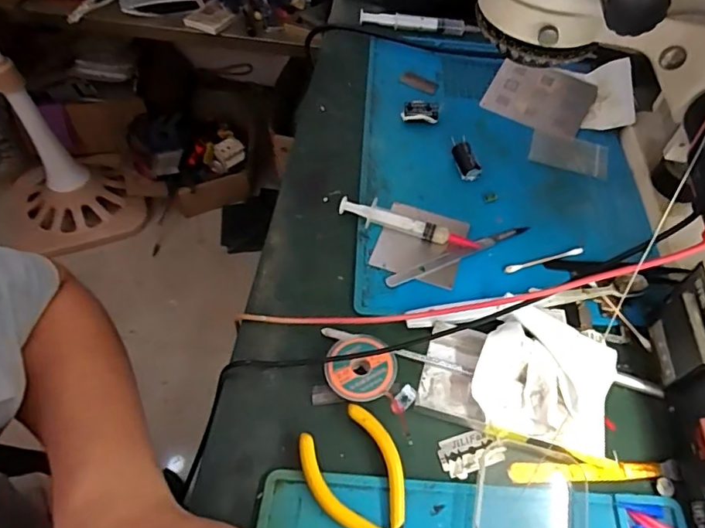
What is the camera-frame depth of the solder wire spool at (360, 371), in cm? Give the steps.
Opposite edges: (361, 334), (361, 404)
Physical size across the view ≈ 4.6 cm
Size in pixels = 404 - 334 = 70 px
Focal length ≈ 520 px
Depth = focal length × physical size / size in pixels = 520 × 4.6 / 70 = 34.2 cm
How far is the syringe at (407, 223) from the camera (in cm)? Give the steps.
Opposite edges: (338, 204), (477, 247)
Physical size across the view ≈ 11.7 cm
Size in pixels = √((477 - 338)² + (247 - 204)²) = 145 px
Depth = focal length × physical size / size in pixels = 520 × 11.7 / 145 = 42.0 cm
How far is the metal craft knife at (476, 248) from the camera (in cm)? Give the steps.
Opposite edges: (391, 288), (517, 227)
Physical size across the view ≈ 11.1 cm
Size in pixels = √((517 - 391)² + (288 - 227)²) = 140 px
Depth = focal length × physical size / size in pixels = 520 × 11.1 / 140 = 41.2 cm
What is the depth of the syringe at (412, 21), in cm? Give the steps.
Opposite edges: (359, 18), (478, 31)
Physical size across the view ≈ 14.1 cm
Size in pixels = √((478 - 359)² + (31 - 18)²) = 120 px
Depth = focal length × physical size / size in pixels = 520 × 14.1 / 120 = 61.1 cm
